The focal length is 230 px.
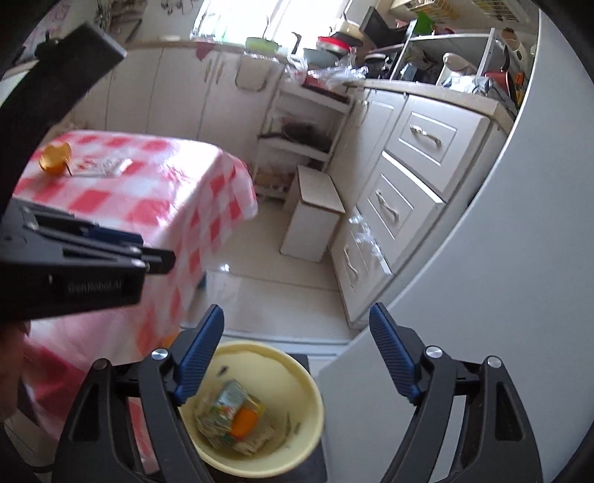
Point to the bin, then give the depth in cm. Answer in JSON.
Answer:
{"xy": [260, 412], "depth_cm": 37.9}

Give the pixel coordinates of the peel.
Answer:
(54, 158)

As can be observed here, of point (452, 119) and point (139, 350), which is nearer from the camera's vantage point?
point (139, 350)

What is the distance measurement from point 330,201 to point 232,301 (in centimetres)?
50.5

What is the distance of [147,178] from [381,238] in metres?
0.57

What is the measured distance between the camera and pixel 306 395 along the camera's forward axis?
30.9 centimetres

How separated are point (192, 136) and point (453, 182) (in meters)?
1.32

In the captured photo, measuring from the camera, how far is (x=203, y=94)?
981mm

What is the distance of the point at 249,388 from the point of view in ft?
1.32

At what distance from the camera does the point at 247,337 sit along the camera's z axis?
0.61 metres

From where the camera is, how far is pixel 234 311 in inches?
26.07

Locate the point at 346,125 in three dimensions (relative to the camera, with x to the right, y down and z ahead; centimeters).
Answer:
(24.2, -59.9, 97.3)

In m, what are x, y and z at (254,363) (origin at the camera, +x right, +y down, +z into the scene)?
(-0.074, 0.198, 0.356)

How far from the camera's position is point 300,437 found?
27.1cm

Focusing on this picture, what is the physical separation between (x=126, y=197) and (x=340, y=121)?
3.532ft

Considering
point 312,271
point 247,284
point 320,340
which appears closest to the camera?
point 320,340

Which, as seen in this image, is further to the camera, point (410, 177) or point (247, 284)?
point (247, 284)

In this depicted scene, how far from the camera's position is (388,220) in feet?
1.93

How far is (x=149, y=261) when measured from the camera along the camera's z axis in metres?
0.12
